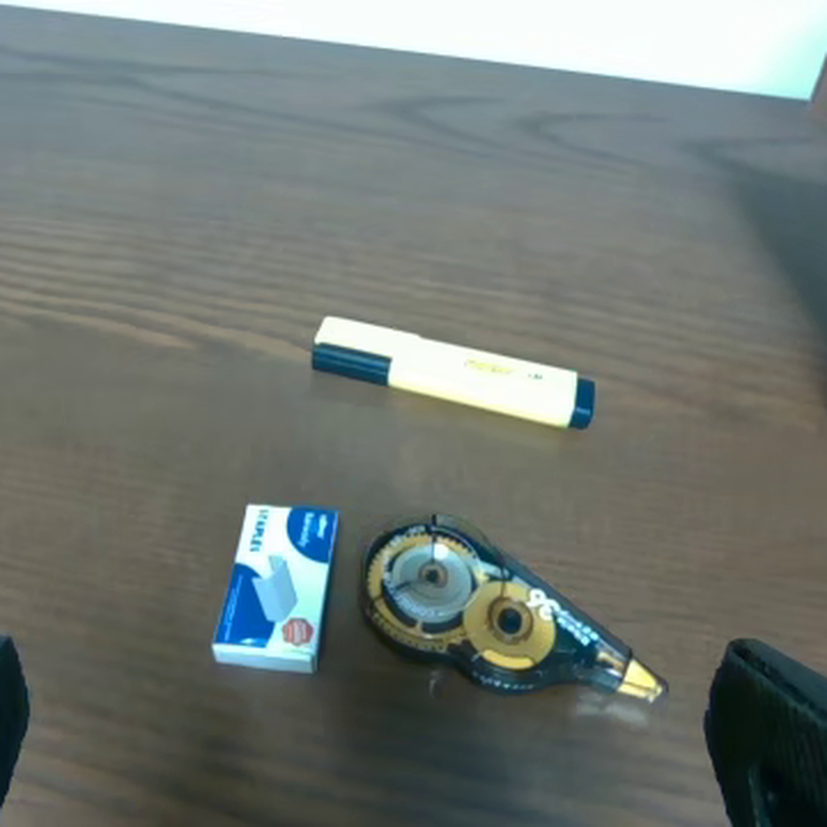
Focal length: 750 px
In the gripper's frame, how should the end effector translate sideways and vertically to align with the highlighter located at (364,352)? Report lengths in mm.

right by 2 mm / down by 40 mm

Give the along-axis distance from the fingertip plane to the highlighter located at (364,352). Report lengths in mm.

roughly 217 mm

